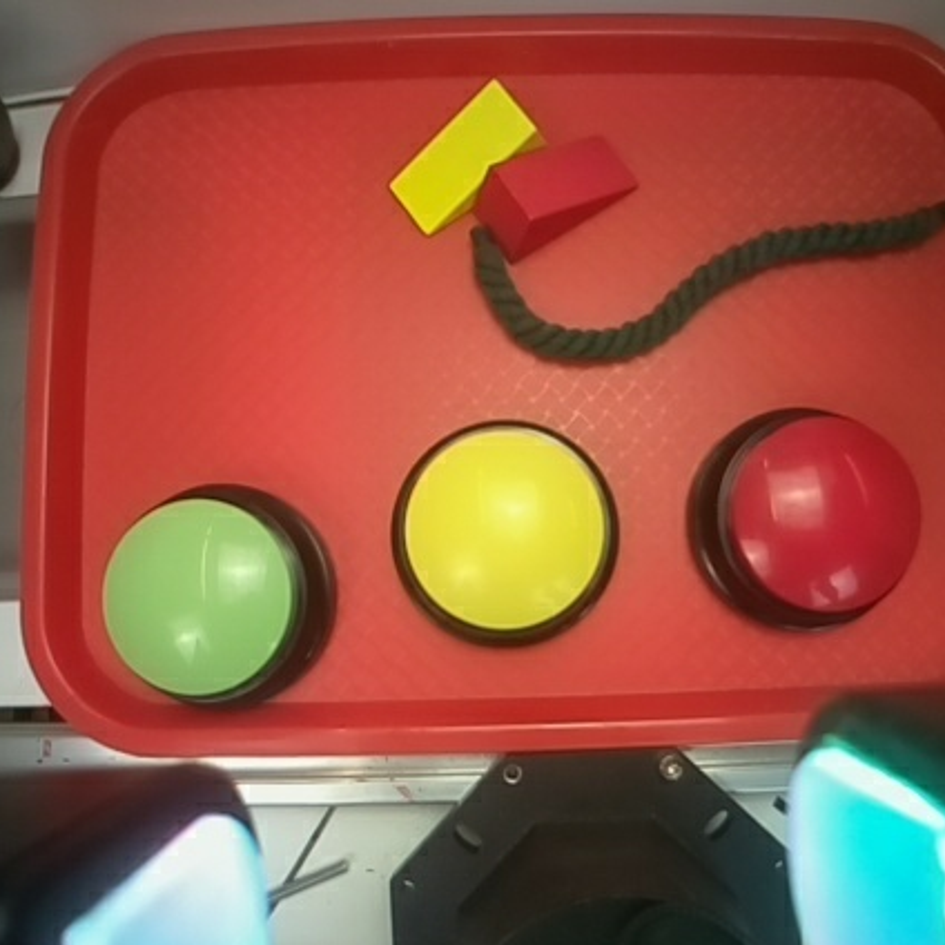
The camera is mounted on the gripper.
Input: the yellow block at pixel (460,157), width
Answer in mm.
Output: 25 mm or so.
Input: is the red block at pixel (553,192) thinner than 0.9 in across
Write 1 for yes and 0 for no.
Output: 0
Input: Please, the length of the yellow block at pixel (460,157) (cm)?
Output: 6.3 cm, roughly.
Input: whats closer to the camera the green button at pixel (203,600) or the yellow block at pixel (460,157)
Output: Closer: the green button
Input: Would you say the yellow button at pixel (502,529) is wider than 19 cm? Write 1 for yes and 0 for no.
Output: 0
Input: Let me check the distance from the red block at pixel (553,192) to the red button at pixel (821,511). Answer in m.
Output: Somewhere around 0.163 m.
